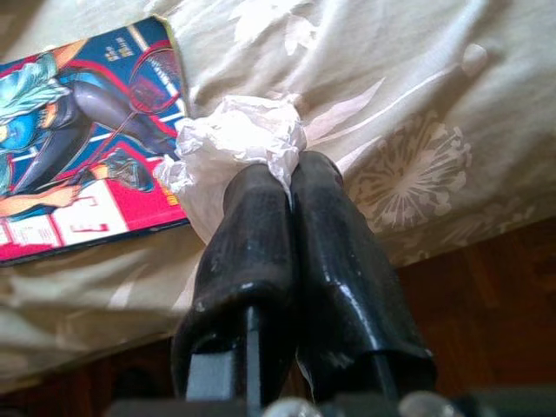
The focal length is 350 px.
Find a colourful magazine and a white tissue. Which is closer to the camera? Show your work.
Colourful magazine: at (93, 108), depth ≈ 24.2 cm
White tissue: at (248, 130), depth ≈ 9.9 cm
Depths: 9.9 < 24.2
Closer to the camera: white tissue
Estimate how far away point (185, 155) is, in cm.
10.5
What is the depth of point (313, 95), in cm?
23.7
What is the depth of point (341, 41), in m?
0.243
